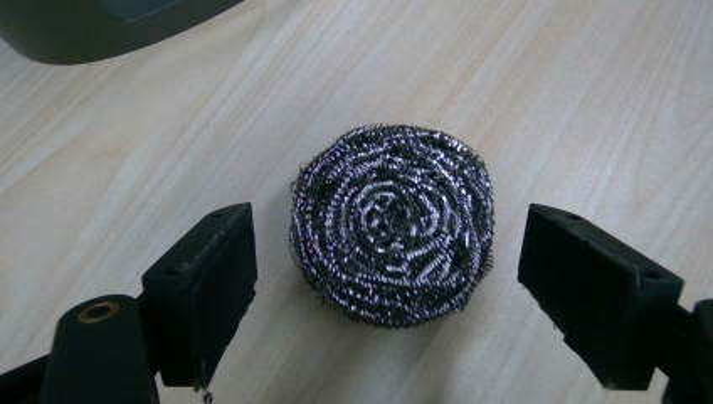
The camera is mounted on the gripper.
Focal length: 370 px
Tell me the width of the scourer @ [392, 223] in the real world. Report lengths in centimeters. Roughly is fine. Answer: 5 centimeters
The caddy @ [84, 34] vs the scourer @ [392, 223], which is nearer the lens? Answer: The closer one is the scourer.
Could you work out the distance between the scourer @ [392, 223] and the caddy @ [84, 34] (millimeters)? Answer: 131 millimeters or so.
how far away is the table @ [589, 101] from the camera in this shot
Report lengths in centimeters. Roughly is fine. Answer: That's 15 centimeters.
